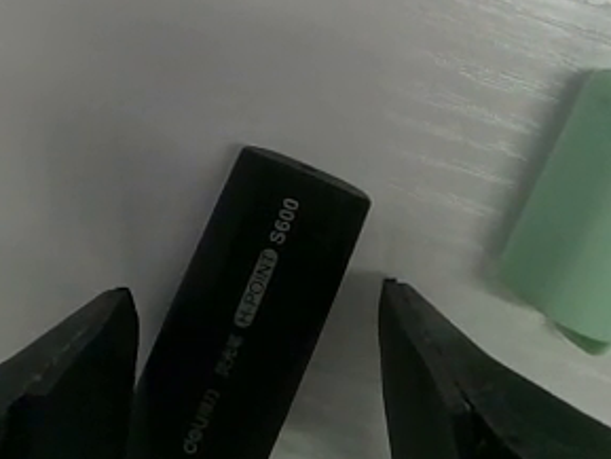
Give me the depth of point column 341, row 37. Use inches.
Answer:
5.6 in
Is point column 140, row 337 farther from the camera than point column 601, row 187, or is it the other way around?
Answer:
Point column 140, row 337
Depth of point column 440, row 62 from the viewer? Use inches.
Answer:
5.6 in
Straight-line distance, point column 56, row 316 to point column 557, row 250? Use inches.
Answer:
3.6 in
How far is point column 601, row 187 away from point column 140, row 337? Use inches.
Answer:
3.4 in
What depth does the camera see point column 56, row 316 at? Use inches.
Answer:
6.2 in
